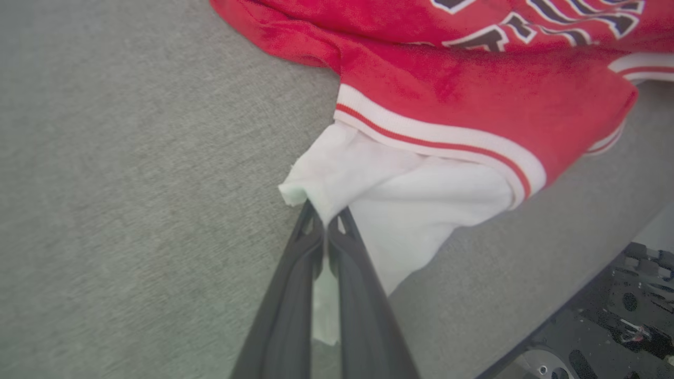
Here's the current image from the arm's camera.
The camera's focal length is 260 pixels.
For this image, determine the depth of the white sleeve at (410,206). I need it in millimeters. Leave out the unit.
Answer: 124
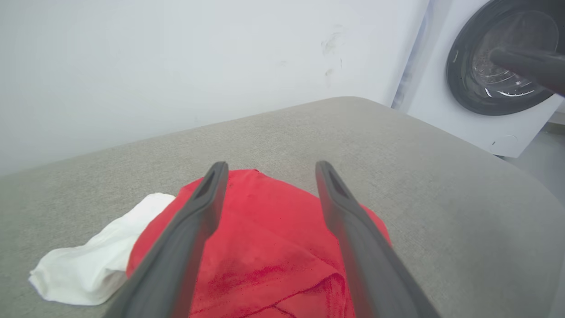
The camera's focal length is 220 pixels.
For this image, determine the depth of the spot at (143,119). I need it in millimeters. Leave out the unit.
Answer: 514
